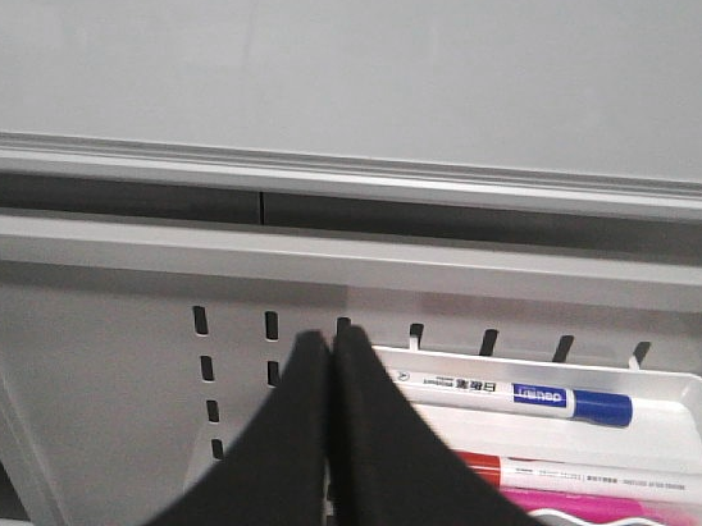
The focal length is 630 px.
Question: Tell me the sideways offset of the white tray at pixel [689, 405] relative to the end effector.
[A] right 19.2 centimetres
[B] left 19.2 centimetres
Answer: A

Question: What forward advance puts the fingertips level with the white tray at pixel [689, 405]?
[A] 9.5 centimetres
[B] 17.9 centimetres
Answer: B

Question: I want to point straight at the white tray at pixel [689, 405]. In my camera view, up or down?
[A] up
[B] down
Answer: B

